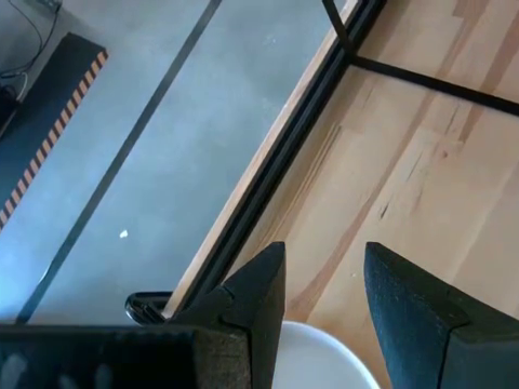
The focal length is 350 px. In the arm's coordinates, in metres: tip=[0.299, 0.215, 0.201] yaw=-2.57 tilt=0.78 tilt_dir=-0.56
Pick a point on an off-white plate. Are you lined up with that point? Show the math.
Off-white plate: pixel (318, 363)
Spot straight below the gripper: (408, 296)
Error right in the image ≈ -0.081 m
Error up in the image ≈ -0.055 m
Image right, in the arm's axes = (cos(yaw), sin(yaw)) = (cos(-2.57), sin(-2.57)) = (-0.841, -0.541)
Image up, in the arm's axes = (-sin(yaw), cos(yaw)) = (0.541, -0.841)
Move = error right × image right + error up × image up = -0.081 × (-0.841, -0.541) + (-0.055) × (0.541, -0.841) = (0.038, 0.090) m
New position = tip + move = (0.299, 0.215) + (0.038, 0.090) = (0.337, 0.305) m
Distance to move = √(0.038² + 0.090²) = 0.098 m
Lined up (within 0.02 m)? 0.098 ≥ 0.02, so no
